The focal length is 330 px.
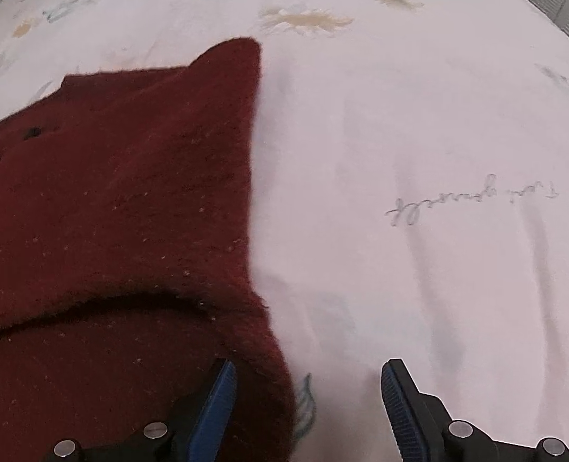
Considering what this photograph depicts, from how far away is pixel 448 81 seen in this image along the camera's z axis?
0.707ft

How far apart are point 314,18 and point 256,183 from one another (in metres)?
0.20

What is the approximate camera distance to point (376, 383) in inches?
5.05

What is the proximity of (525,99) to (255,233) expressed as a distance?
0.844 ft

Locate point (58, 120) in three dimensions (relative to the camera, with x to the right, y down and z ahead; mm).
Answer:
(-182, -96, 207)

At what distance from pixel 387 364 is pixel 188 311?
0.284 feet

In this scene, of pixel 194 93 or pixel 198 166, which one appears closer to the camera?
pixel 198 166

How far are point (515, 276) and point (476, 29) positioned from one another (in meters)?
0.30

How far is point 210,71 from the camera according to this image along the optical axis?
0.18 metres

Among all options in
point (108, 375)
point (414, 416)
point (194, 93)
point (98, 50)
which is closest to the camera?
point (414, 416)

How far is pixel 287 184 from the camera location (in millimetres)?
175

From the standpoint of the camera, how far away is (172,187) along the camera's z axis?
0.15 m

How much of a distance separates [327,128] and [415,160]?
0.182ft

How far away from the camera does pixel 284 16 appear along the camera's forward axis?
26.2 centimetres

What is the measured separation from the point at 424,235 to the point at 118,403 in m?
0.17

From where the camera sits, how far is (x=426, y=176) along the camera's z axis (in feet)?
0.58

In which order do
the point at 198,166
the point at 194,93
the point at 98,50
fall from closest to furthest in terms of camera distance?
the point at 198,166 < the point at 194,93 < the point at 98,50

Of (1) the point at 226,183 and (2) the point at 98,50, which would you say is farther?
(2) the point at 98,50

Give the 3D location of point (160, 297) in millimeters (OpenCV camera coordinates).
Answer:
(-57, 29, 141)

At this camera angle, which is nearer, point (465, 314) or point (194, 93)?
point (465, 314)

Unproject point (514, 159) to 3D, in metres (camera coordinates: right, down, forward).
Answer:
(0.155, -0.056, 0.183)

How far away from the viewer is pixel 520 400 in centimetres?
11.8

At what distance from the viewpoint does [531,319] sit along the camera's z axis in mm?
136
